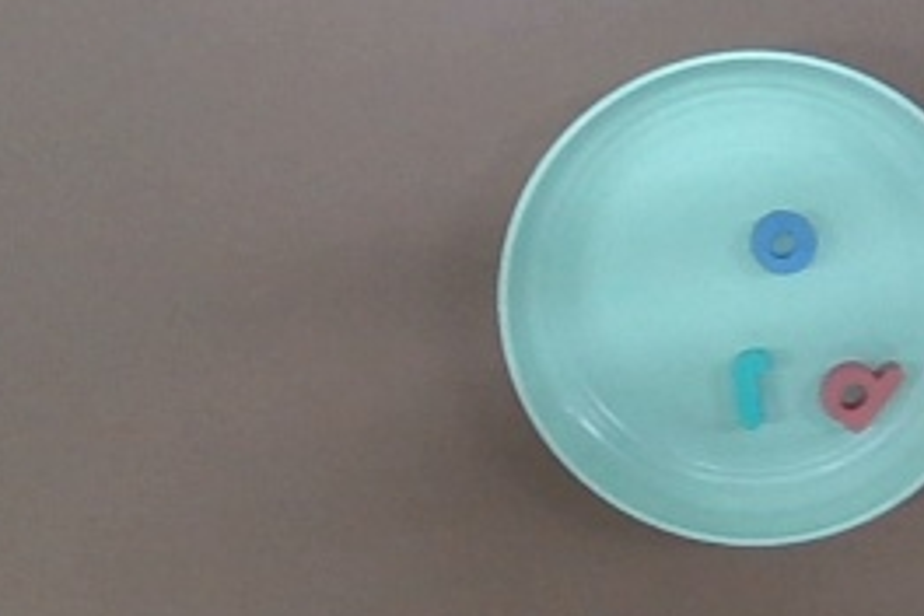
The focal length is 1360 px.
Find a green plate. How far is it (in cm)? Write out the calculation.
Pixel: (642, 281)
Edge pixels: (756, 54), (756, 544)
Apparent span = 544 - 54 = 490 px
Physical span ≈ 19.5 cm
Depth = focal length * physical span / apparent span = 1360 * 19.5 / 490 = 54.1 cm
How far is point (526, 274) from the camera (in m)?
0.532
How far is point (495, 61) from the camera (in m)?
0.538
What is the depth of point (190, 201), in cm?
55.0
